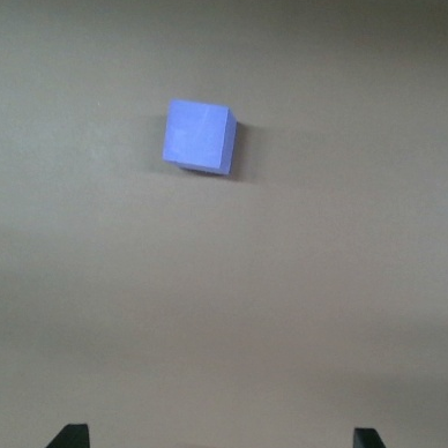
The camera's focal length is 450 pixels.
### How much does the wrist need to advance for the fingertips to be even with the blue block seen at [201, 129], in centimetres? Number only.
29.6

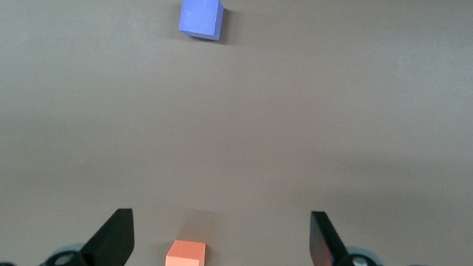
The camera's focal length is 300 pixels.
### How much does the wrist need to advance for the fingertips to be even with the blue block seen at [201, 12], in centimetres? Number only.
34.7

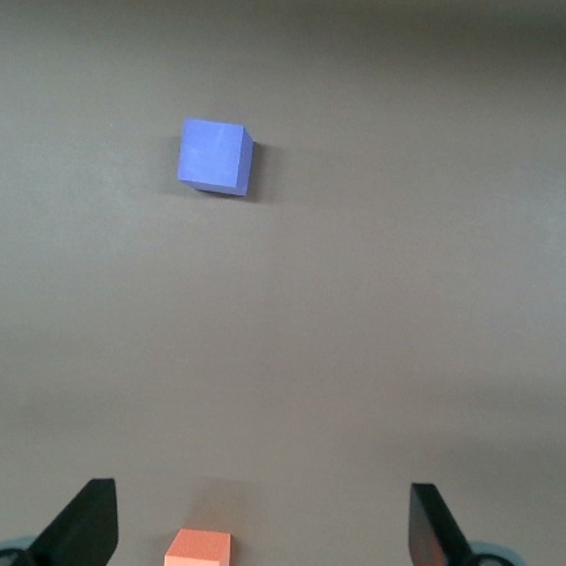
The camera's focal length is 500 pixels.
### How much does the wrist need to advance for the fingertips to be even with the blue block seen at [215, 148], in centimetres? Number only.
34.1

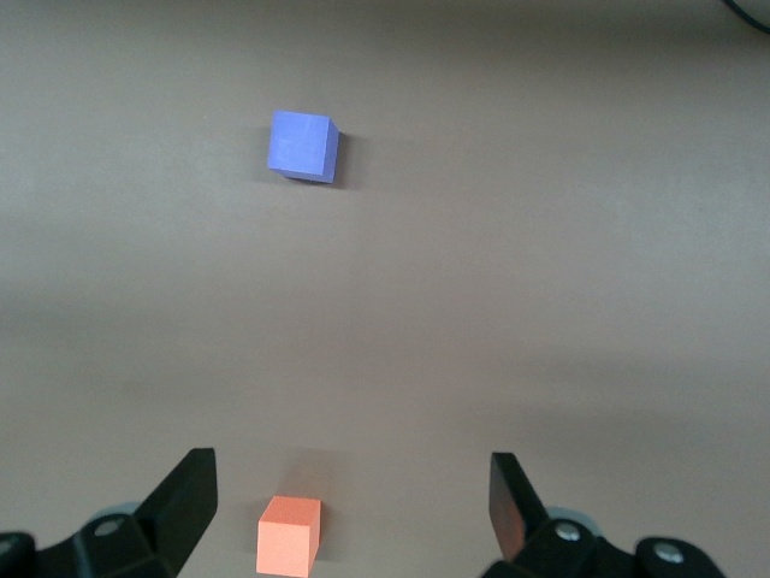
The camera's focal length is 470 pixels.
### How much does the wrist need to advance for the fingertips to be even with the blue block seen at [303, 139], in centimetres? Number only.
33.9

